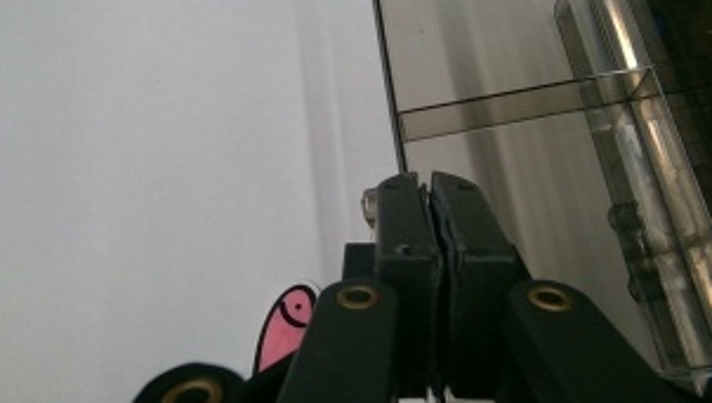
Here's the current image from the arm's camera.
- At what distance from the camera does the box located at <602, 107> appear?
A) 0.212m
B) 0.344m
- A)
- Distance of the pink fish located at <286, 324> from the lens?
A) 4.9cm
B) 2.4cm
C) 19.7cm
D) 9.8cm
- C)
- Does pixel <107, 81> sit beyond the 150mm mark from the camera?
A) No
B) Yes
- B)
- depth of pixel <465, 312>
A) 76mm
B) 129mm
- A)
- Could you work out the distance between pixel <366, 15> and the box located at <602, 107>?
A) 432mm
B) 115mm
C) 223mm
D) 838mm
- B)
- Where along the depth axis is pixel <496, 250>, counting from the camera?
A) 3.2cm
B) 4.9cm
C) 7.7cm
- C)
